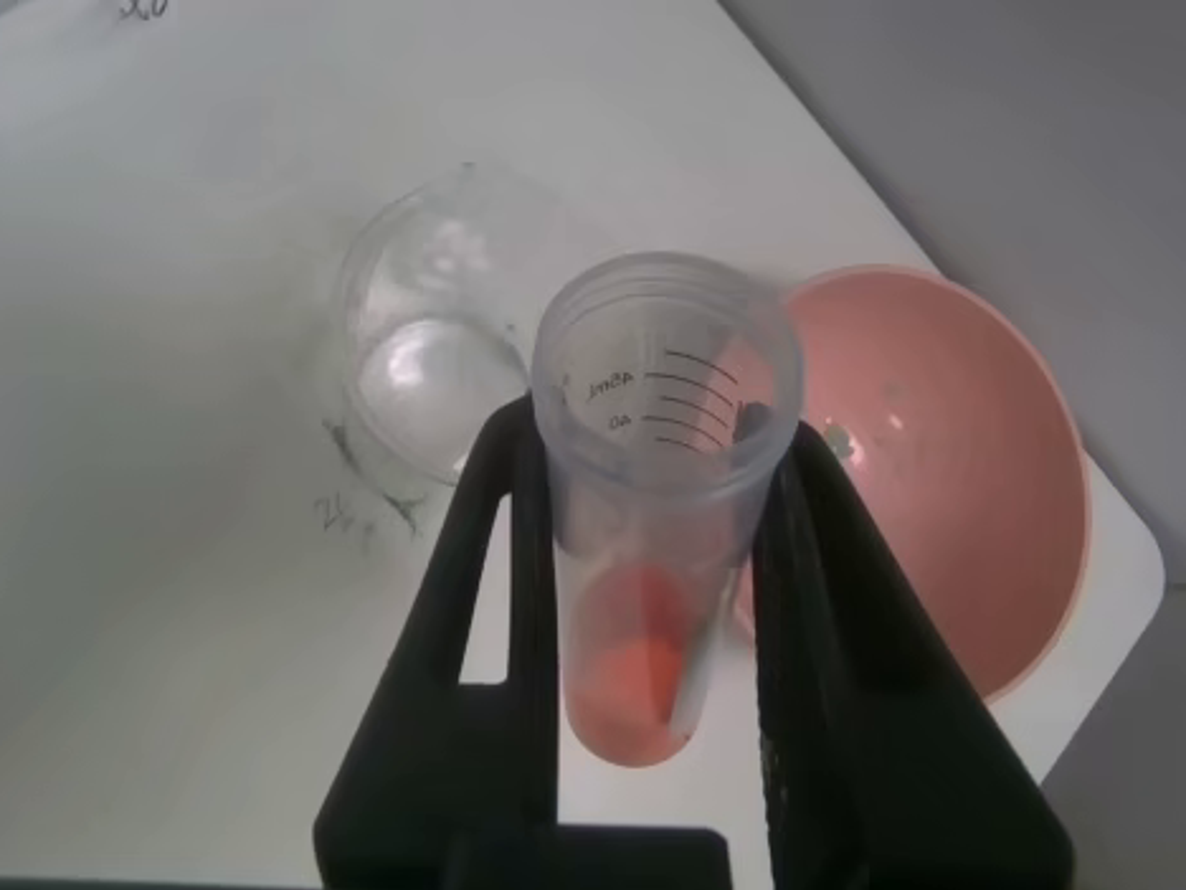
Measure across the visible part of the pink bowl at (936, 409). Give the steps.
True span ≈ 14.0 cm
Edge pixels: (848, 269), (1066, 617)
Span in the image = √((1066 - 848)² + (617 - 269)²) = 411 px
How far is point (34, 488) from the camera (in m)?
0.261
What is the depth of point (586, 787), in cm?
29.9
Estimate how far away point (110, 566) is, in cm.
26.4
